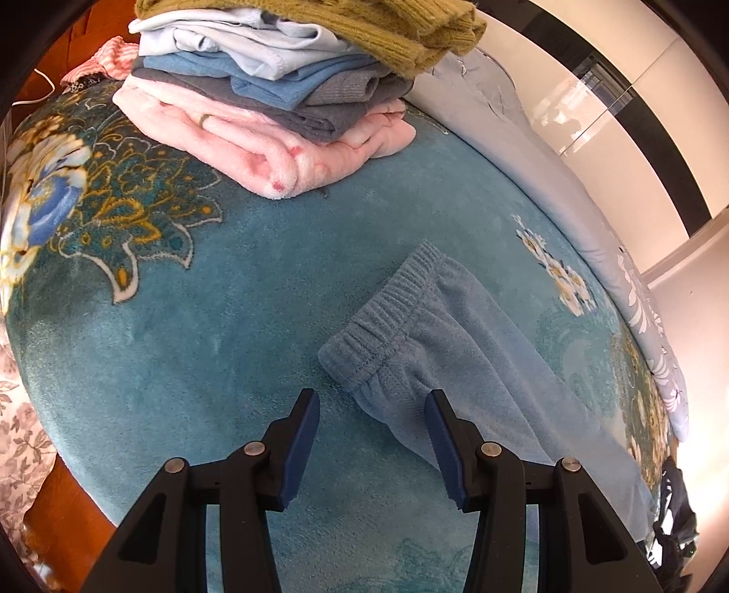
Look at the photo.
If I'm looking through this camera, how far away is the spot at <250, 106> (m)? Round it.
Looks like 0.14 metres.
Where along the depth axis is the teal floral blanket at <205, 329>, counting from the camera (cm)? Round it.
The camera is 12 centimetres from the teal floral blanket at <205, 329>.
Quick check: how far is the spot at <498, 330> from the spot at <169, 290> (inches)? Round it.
Straight line: 9 inches.
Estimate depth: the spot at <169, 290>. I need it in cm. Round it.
Close to 12 centimetres.
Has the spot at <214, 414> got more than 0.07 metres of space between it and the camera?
Yes.
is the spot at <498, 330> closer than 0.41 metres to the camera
Yes.
